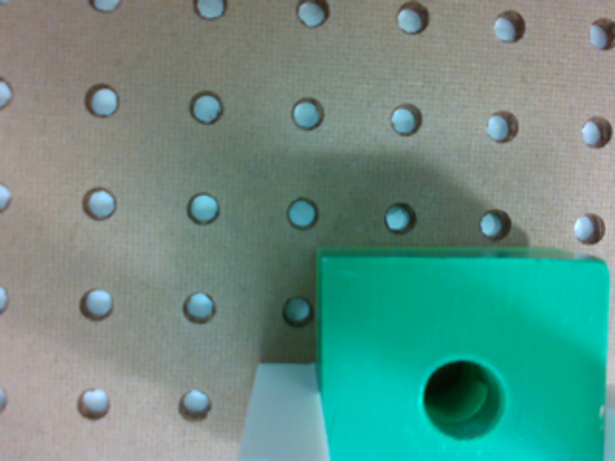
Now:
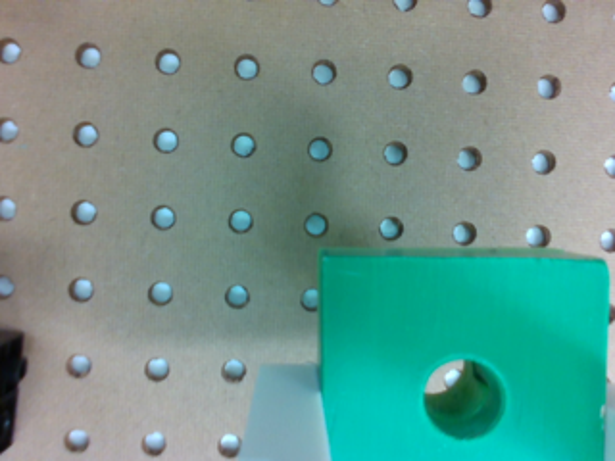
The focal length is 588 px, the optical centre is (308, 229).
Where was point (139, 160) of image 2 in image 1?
[66, 127]
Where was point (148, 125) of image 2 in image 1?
[79, 80]
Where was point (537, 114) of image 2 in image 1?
[589, 69]
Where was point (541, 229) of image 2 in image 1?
[592, 219]
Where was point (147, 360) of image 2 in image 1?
[80, 391]
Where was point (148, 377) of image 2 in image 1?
[83, 414]
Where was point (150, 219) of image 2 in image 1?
[82, 206]
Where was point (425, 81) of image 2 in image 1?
[446, 24]
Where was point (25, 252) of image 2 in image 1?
out of view
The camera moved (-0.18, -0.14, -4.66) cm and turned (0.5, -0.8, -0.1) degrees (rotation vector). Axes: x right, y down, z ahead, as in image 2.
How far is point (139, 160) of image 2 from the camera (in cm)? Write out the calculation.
Same point in image 1: (66, 127)
Lens distortion: small
Corrected for the turn = (66, 127) rotated by (-0.5, 0.8, 0.1) degrees = (76, 132)
Parallax in x = 76 - 139 = -63 px
Pixels from centre = 76 - 308 = -232 px
Depth = (focal length × move right - pixels from centre × move ahead) / parallax = (588 × (-0.18) - (-232) × (-4.66)) / (-63) = (-105.84 - 1081.12) / (-63) = -1186.96 / (-63) = 18.8 cm
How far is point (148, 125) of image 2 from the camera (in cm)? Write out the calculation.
Same point in image 1: (79, 80)
Lens distortion: small
Corrected for the turn = (79, 80) rotated by (-0.5, 0.8, 0.1) degrees = (89, 86)
Parallax in x = 89 - 148 = -59 px
Pixels from centre = 89 - 308 = -219 px
Depth = (focal length × move right - pixels from centre × move ahead) / parallax = (588 × (-0.18) - (-219) × (-4.66)) / (-59) = (-105.84 - 1020.54) / (-59) = -1126.38 / (-59) = 19.1 cm
